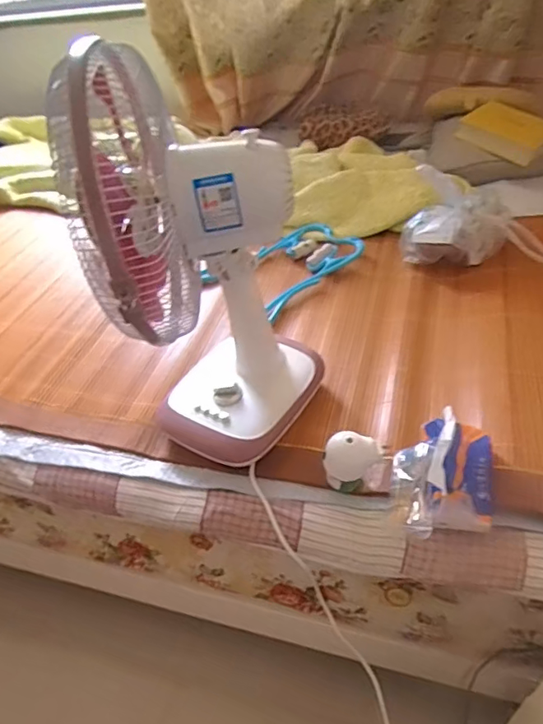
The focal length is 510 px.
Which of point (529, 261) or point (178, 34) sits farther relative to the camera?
point (178, 34)

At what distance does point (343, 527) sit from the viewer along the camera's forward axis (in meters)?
0.67

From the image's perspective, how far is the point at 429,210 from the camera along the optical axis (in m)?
1.06

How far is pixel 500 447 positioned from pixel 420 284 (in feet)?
1.46

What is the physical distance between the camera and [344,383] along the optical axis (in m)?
0.84

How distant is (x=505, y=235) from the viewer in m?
1.06

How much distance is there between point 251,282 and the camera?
0.73 m

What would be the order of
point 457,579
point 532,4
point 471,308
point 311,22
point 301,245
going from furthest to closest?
point 311,22 → point 532,4 → point 301,245 → point 471,308 → point 457,579

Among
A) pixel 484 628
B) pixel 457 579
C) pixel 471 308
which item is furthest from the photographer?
pixel 471 308

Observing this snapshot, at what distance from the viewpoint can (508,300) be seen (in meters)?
0.94

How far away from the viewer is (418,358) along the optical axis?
87.4 centimetres

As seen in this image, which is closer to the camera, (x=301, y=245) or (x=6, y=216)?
(x=301, y=245)

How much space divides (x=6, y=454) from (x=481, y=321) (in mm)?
840

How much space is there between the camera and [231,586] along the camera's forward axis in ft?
2.63

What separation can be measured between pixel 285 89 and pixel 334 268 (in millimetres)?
1026

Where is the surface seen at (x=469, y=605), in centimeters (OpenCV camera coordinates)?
(26.4, 32.6, 67.5)

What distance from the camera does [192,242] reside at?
612mm

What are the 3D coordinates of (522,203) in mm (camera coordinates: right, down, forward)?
(606, -383, 1223)

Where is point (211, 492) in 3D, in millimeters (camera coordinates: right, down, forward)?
(-86, 185, 718)

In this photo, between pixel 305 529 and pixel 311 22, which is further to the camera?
pixel 311 22

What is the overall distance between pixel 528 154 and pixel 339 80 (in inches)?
29.03

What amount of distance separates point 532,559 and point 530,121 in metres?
1.21

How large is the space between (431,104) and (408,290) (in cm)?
91.7
